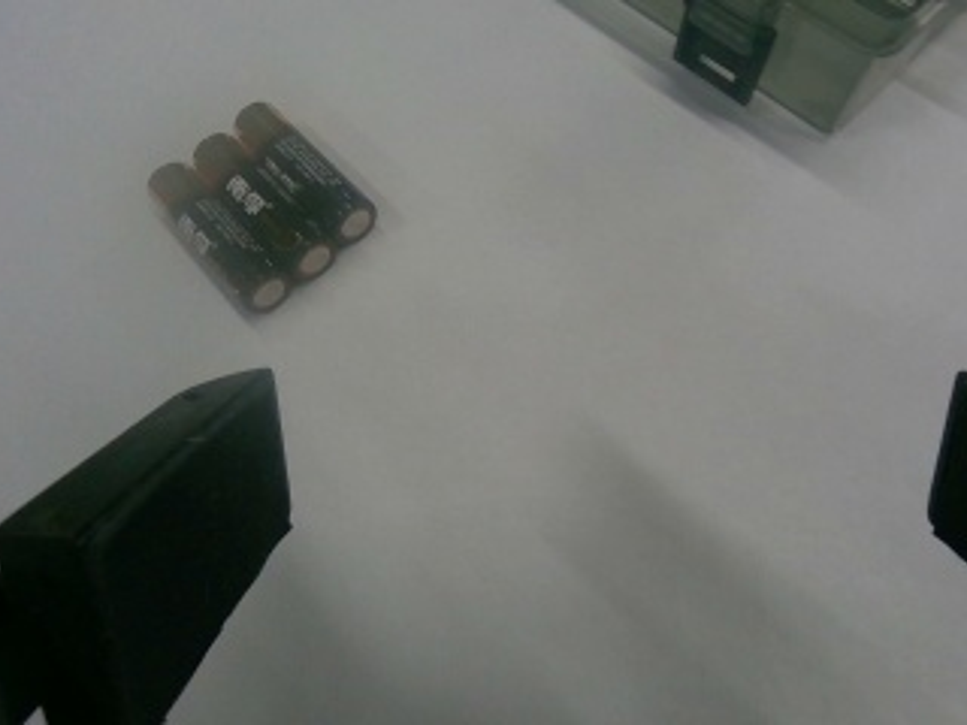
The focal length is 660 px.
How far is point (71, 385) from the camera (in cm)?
16.8
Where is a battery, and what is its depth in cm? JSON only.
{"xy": [282, 152], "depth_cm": 17.6}
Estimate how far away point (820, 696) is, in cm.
13.6
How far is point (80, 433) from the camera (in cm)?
16.3
